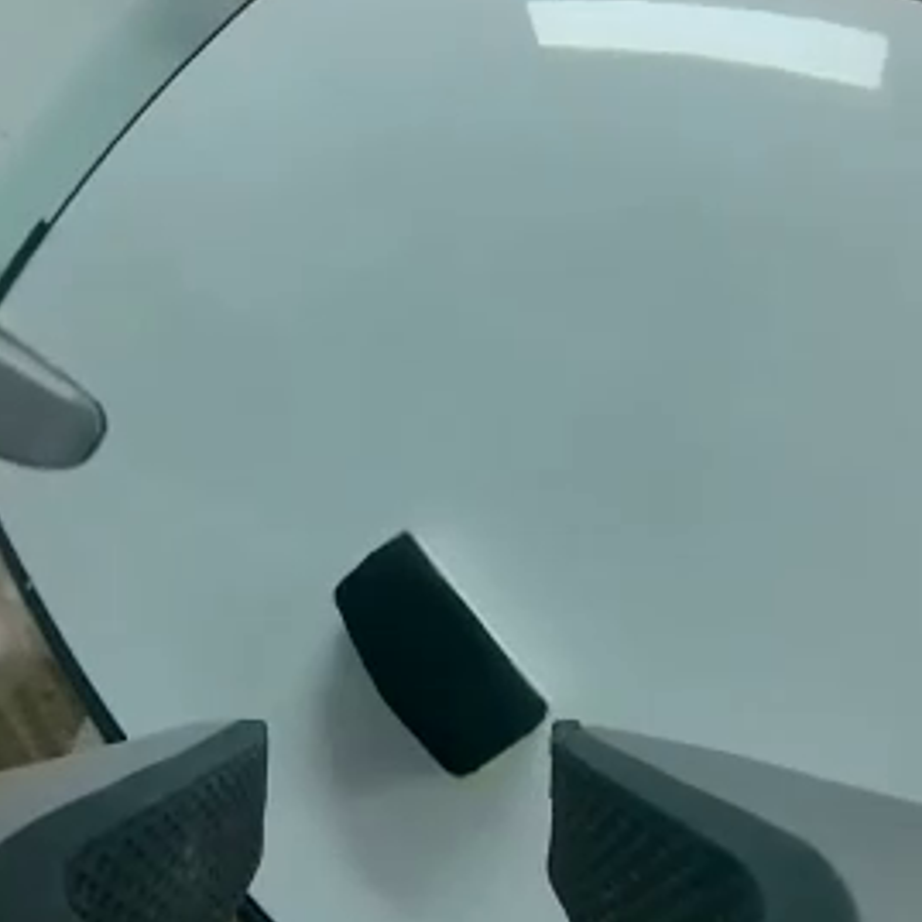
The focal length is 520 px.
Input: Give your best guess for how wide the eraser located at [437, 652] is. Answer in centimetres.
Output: It's about 5.5 centimetres across.
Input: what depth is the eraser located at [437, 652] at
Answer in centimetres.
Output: Maybe 21.6 centimetres.
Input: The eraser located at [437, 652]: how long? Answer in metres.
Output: Probably 0.104 metres.
